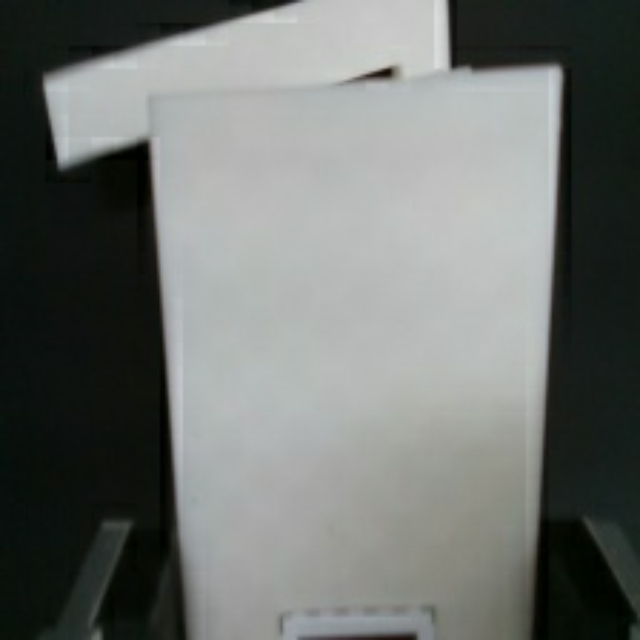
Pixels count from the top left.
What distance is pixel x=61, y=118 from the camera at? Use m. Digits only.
0.194
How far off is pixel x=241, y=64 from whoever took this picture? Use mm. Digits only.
192
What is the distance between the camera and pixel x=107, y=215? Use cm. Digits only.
23.1
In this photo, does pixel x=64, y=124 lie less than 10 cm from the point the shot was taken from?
No
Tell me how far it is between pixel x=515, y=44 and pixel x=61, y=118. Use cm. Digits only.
21.0
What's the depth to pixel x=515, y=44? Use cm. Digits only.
22.3
